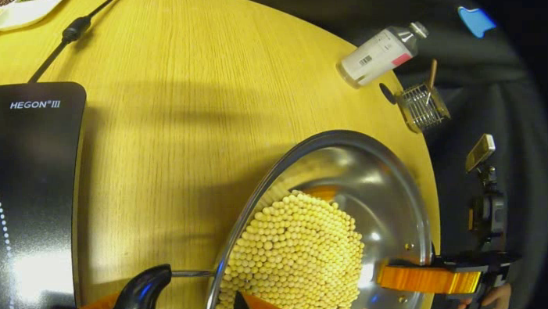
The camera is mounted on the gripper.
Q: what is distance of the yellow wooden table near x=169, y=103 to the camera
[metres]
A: 0.198m.
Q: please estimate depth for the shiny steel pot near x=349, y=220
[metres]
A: 0.242m.
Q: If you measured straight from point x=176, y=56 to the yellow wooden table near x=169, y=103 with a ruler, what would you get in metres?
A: 0.070m.
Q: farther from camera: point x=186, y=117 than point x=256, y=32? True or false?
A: False.
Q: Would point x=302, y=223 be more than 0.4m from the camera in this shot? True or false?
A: False.
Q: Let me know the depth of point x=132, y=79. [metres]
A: 0.188m.
